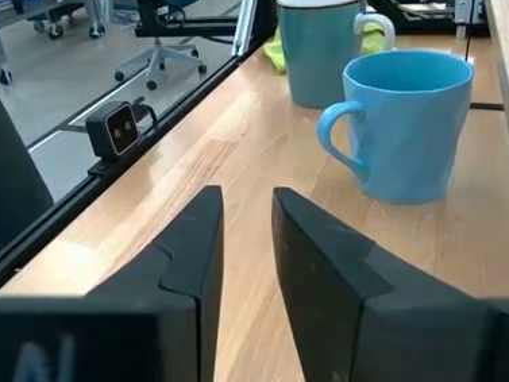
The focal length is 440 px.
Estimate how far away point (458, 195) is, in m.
0.333
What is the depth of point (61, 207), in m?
0.400
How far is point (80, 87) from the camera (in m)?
3.294
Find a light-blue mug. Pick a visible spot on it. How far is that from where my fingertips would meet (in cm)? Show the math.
Where the fingertips would meet: pixel (249, 211), depth ≈ 10.9 cm
Light-blue mug: pixel (405, 104), depth ≈ 29.0 cm
Ahead = object depth - fingertip depth = 29.0 - 10.9 = 18.1 cm
Right of the fingertips ≈ 12.1 cm
Down from the fingertips ≈ -4.0 cm
Straight-line distance = √(ahead² + right² + down²) = √(18.1² + 12.1² + (-4.0)²) = 22.1 cm
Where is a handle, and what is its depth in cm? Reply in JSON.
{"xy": [349, 107], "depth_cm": 31.5}
